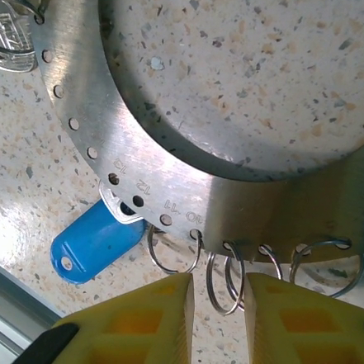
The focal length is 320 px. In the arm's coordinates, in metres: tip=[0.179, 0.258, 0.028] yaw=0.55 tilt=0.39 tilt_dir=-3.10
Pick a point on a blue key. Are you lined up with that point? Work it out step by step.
Blue key: at (98, 244)
Where the gripper would land: (233, 264)
Error right in the image ~ -0.052 m
Error up in the image ~ -0.001 m
Image right, in the arm's axes = (cos(yaw), sin(yaw)) = (cos(0.55), sin(0.55)) = (0.853, 0.523)
Image up, in the arm's axes = (-sin(yaw), cos(yaw)) = (-0.523, 0.853)
Move = error right * image right + error up * image up = -0.052 * (0.853, 0.523) + (-0.001) * (-0.523, 0.853) = (-0.044, -0.028) m
Goal = tip + move = (0.179, 0.258) + (-0.044, -0.028) = (0.135, 0.230) m
Length of the move = sqrt((-0.044)**2 + (-0.028)**2) = 0.052 m
Lined up (within 0.02 m)? 0.052 >= 0.02, so no
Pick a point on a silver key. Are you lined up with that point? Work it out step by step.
Silver key: at (7, 38)
Where the gripper would land: (233, 264)
Error right in the image ~ -0.087 m
Error up in the image ~ 0.074 m
Image right, in the arm's axes = (cos(yaw), sin(yaw)) = (cos(0.55), sin(0.55)) = (0.853, 0.523)
Image up, in the arm's axes = (-sin(yaw), cos(yaw)) = (-0.523, 0.853)
Move = error right * image right + error up * image up = -0.087 * (0.853, 0.523) + 0.074 * (-0.523, 0.853) = (-0.113, 0.018) m
Goal = tip + move = (0.179, 0.258) + (-0.113, 0.018) = (0.066, 0.276) m
Length of the move = sqrt((-0.113)**2 + 0.018**2) = 0.114 m
Lined up (within 0.02 m)? 0.114 >= 0.02, so no
